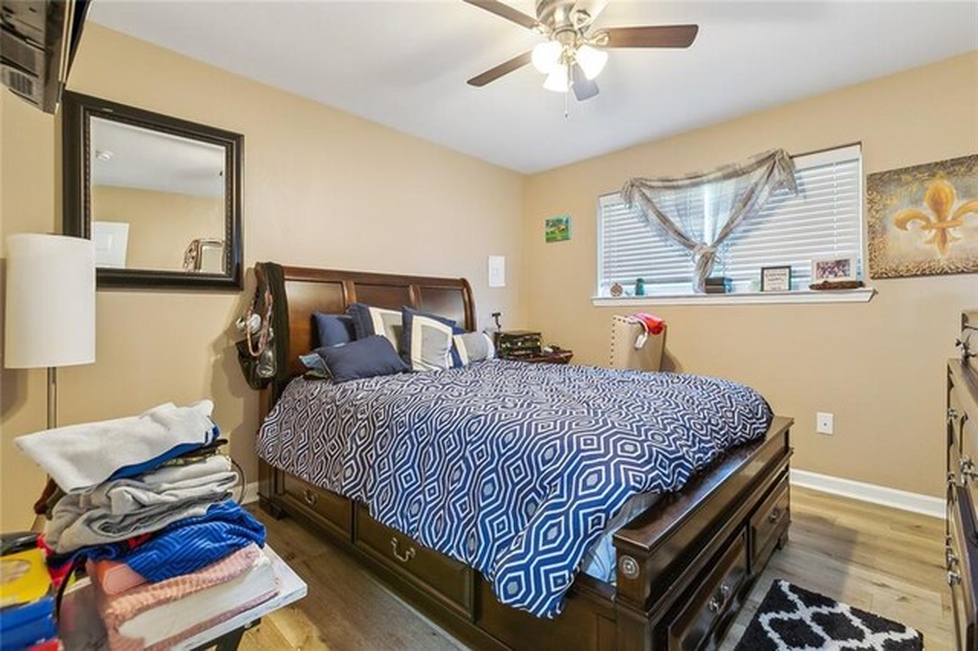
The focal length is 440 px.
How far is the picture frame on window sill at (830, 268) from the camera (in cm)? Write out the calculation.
Edge pixels: (811, 271), (855, 267)
True span ≈ 29.0 cm
Span in pixels = √((855 - 811)² + (271 - 267)²) = 44 px
Distance = focal length · true span / span in pixels = 440 · 29.0 / 44 = 290.0 cm
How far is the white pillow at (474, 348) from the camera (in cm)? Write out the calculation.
Edge pixels: (456, 350), (493, 342)
True span ≈ 26.8 cm
Span in pixels = √((493 - 456)² + (350 - 342)²) = 38 px
Distance = focal length · true span / span in pixels = 440 · 26.8 / 38 = 310.3 cm
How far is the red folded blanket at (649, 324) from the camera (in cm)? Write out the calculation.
Edge pixels: (640, 313), (659, 334)
True span ≈ 22.3 cm
Span in pixels = √((659 - 640)² + (334 - 313)²) = 28 px
Distance = focal length · true span / span in pixels = 440 · 22.3 / 28 = 350.4 cm
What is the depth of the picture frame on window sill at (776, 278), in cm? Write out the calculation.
Edge pixels: (760, 278), (791, 278)
True span ≈ 22.0 cm
Span in pixels = 791 - 760 = 31 px
Distance = focal length · true span / span in pixels = 440 · 22.0 / 31 = 312.3 cm
